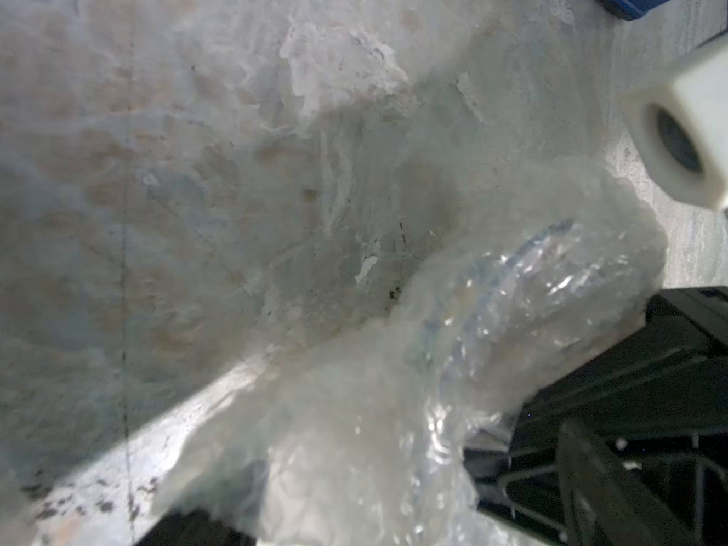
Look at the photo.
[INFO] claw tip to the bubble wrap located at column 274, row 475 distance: 3.4 centimeters
